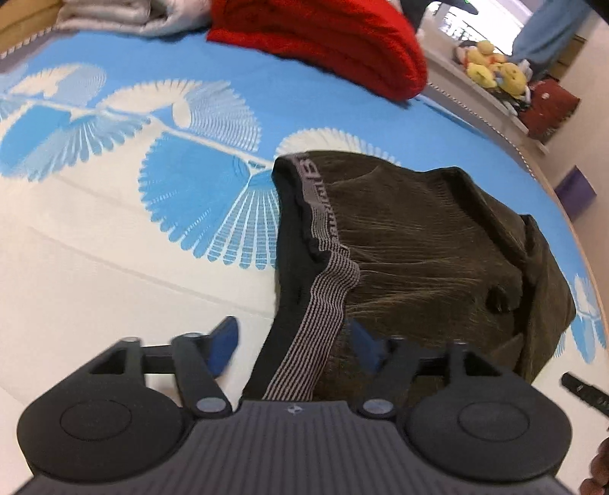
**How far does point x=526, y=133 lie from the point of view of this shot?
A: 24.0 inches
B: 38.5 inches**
B

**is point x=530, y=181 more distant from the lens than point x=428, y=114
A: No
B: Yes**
B

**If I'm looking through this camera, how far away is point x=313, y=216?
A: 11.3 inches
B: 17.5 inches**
A

